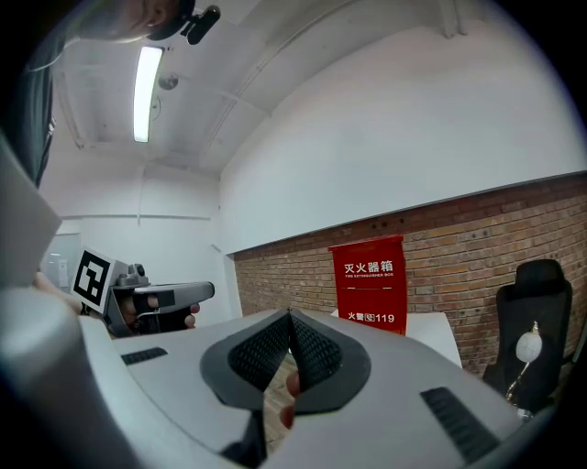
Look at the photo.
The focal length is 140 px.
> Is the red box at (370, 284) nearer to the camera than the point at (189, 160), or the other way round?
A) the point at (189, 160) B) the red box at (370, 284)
B) the red box at (370, 284)
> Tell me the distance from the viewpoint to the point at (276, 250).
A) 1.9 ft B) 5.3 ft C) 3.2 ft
B) 5.3 ft
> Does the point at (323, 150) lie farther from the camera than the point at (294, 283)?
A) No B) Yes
A) No
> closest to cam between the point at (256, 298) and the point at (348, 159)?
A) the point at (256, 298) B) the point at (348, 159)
B) the point at (348, 159)
